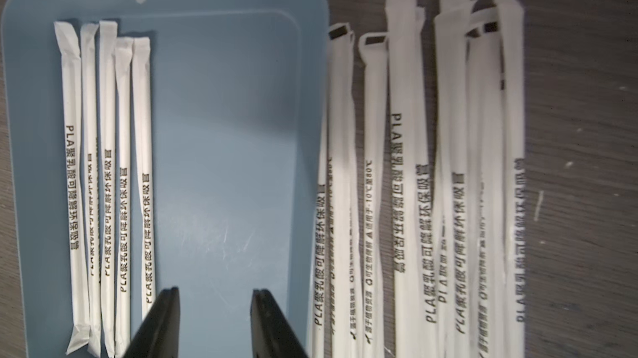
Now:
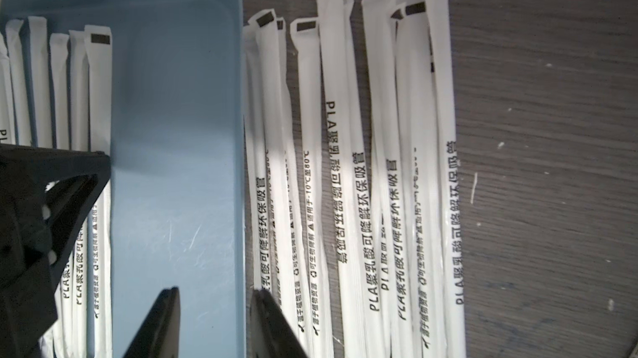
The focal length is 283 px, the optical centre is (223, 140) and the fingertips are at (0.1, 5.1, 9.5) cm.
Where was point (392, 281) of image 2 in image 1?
[450, 294]
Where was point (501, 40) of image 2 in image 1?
[575, 62]
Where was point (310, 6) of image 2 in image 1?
[380, 21]
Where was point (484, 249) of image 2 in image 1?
[547, 268]
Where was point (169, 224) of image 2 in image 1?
[225, 225]
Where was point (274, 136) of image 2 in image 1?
[338, 144]
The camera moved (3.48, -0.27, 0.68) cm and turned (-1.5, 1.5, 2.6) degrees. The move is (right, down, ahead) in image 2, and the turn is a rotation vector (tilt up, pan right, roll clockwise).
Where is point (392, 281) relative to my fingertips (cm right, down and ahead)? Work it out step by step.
In image 1: (450, 294)
Lens distortion: small
With the camera's turn undone = (450, 294) rotated by (1.5, -1.5, -2.6) degrees = (442, 272)
Disparity in x = 442 - 392 = 50 px
Pixels from centre = 442 - 223 = 219 px
Depth = (focal length × move right - pixels from centre × move ahead) / disparity = (283 × 3.48 - 219 × 0.68) / 50 = (984.84 - 148.92) / 50 = 835.92 / 50 = 16.7 cm
Right of the camera ≈ 10.0 cm
Down from the camera ≈ 7.8 cm
From the fingertips = (right, down, depth) - fingertips = (10.0, 7.8, 16.7) - (0.1, 5.1, 9.5) = (9.9, 2.7, 7.2) cm
Between the fingers? no
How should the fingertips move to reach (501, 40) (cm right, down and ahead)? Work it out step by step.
In image 1: (575, 62)
Lens distortion: small
With the camera's turn undone = (575, 62) rotated by (1.5, -1.5, -2.6) degrees = (556, 41)
Disparity in x = 556 - 501 = 55 px
Pixels from centre = 556 - 223 = 333 px
Depth = (focal length × move right - pixels from centre × move ahead) / disparity = (283 × 3.48 - 333 × 0.68) / 55 = (984.84 - 226.44) / 55 = 758.4 / 55 = 13.8 cm
Right of the camera ≈ 13.6 cm
Down from the camera ≈ -4.6 cm
From the fingertips = (right, down, depth) - fingertips = (13.6, -4.6, 13.8) - (0.1, 5.1, 9.5) = (13.5, -9.7, 4.3) cm
Between the fingers? no
